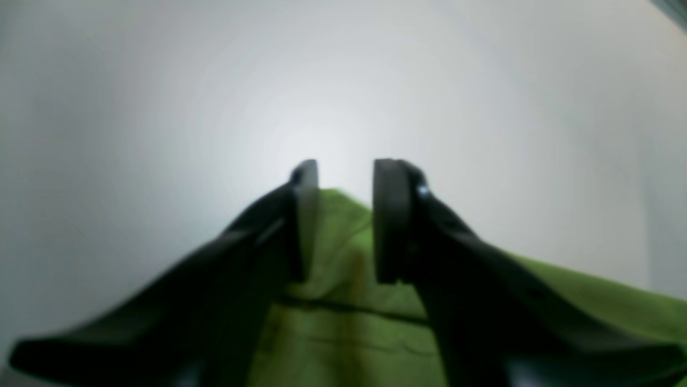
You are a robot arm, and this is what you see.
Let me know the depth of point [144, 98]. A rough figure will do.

19 cm

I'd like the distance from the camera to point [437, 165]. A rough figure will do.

21 cm

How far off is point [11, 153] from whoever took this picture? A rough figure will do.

16 cm

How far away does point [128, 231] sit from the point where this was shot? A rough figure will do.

16 cm

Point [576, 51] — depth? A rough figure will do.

29 cm

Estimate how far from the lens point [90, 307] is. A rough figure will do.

14 cm

